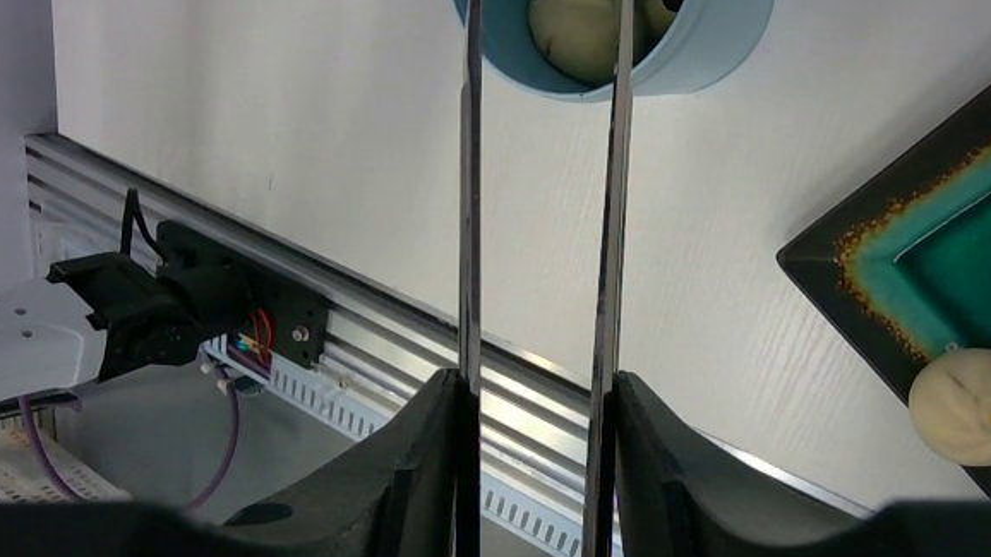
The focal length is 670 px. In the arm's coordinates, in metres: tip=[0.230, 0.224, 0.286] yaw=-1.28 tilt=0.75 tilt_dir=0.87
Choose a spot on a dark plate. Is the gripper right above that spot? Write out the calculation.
Dark plate: at (959, 251)
Where the gripper would land: (758, 216)
Error right in the image ≈ 0.102 m
Error up in the image ≈ -0.010 m
Image right, in the arm's axes = (cos(yaw), sin(yaw)) = (cos(-1.28), sin(-1.28)) = (0.287, -0.958)
Image up, in the arm's axes = (-sin(yaw), cos(yaw)) = (0.958, 0.287)
Move = error right × image right + error up × image up = 0.102 × (0.287, -0.958) + (-0.010) × (0.958, 0.287) = (0.020, -0.101) m
Goal = tip + move = (0.230, 0.224) + (0.020, -0.101) = (0.250, 0.123) m
Length of the move = √(0.020² + (-0.101)²) = 0.103 m
Lined up (within 0.02 m)? 0.103 ≥ 0.02, so no
